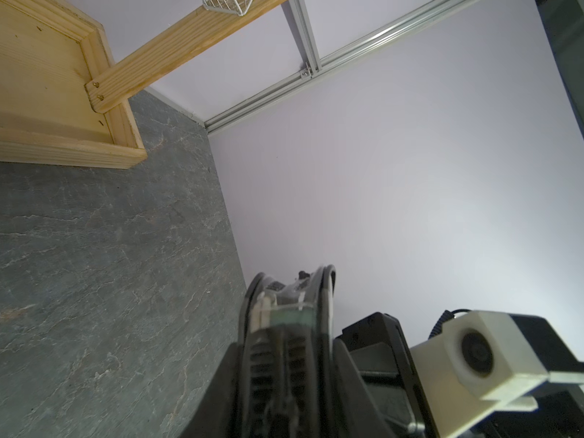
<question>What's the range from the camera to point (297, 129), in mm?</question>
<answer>I'd say 767 mm.</answer>
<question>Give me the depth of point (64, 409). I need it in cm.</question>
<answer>Maybe 26.8 cm.</answer>
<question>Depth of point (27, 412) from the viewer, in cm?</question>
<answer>24.1 cm, roughly.</answer>
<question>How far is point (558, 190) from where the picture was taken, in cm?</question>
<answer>63.5 cm.</answer>
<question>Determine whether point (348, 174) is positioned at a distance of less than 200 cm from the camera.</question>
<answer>yes</answer>
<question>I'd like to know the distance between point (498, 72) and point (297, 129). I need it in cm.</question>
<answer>Straight line: 53.2 cm.</answer>
